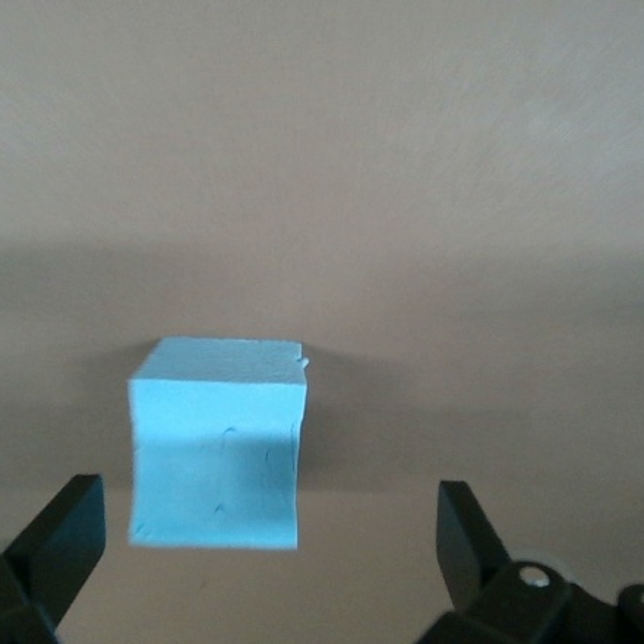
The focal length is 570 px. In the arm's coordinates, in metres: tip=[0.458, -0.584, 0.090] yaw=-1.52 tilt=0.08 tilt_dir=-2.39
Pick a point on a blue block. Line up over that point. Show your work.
Blue block: pixel (218, 444)
Spot straight below the gripper: (273, 466)
Error right in the picture ≈ -0.019 m
Error up in the picture ≈ 0.009 m
Picture right, in the arm's axes = (cos(yaw), sin(yaw)) = (cos(-1.52), sin(-1.52)) = (0.051, -0.999)
Picture up, in the arm's axes = (-sin(yaw), cos(yaw)) = (0.999, 0.051)
Move = error right × picture right + error up × picture up = -0.019 × (0.051, -0.999) + 0.009 × (0.999, 0.051) = (0.008, 0.019) m
Target = tip + move = (0.458, -0.584) + (0.008, 0.019) = (0.466, -0.565) m
Length of the move = √(0.008² + 0.019²) = 0.021 m
Lined up to begin with (within 0.02 m)? 0.021 ≥ 0.02, so no
